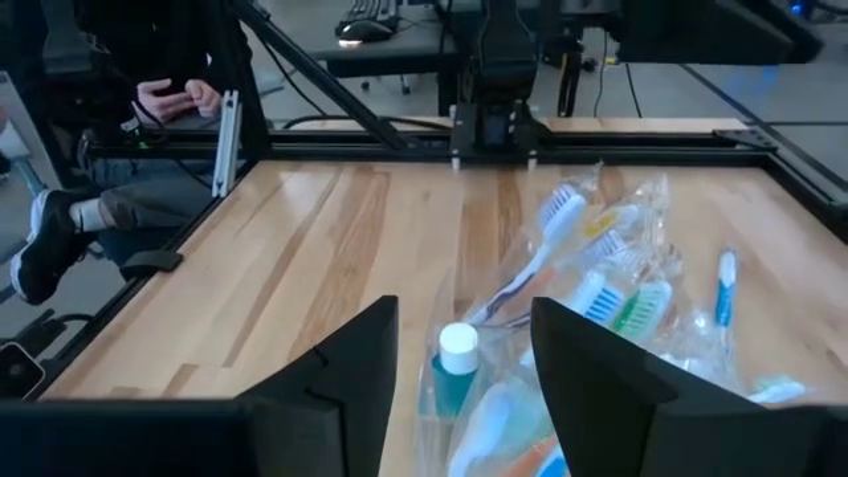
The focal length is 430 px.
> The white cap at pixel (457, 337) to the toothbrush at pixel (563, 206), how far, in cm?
9.4
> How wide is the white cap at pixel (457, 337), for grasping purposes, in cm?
2.1
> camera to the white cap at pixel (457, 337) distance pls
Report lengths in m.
0.245
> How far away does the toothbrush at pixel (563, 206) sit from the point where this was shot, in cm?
21.2
